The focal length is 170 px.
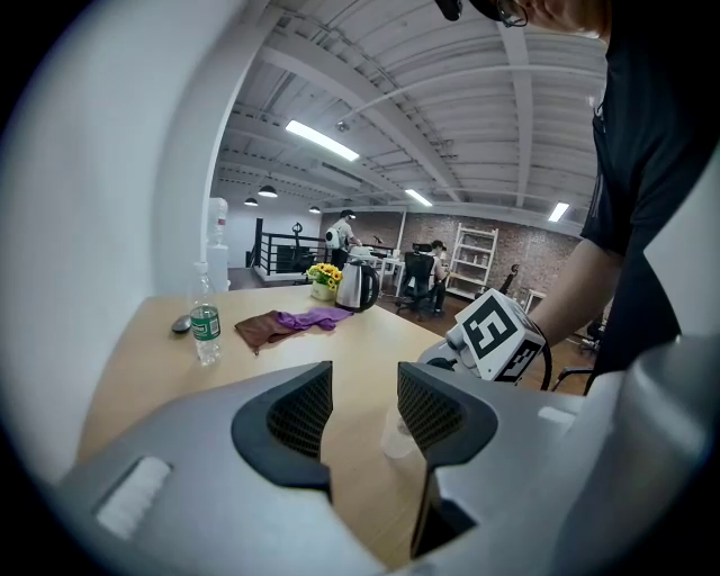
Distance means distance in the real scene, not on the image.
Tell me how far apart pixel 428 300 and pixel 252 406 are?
10.615 ft

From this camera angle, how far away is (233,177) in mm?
4045

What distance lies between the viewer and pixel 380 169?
12.554 ft

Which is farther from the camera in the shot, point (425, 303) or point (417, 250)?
point (425, 303)

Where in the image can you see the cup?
(396,438)

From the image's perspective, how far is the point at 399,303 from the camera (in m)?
3.204

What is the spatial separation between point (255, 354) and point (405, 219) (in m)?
5.883

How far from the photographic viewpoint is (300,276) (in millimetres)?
3317

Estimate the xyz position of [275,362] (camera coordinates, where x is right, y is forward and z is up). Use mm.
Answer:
(-211, 369, -193)

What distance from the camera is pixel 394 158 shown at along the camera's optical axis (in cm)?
316.4

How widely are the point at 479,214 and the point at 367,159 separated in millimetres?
3401

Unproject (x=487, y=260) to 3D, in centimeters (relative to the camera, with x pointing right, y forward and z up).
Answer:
(346.0, 400.7, 65.6)

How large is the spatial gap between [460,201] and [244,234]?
668.6 centimetres

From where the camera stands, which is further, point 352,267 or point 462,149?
point 462,149

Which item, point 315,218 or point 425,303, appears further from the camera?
point 315,218

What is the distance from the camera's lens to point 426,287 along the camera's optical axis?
105.43 inches

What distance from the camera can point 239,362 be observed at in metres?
0.333

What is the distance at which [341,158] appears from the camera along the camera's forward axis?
10.892 feet
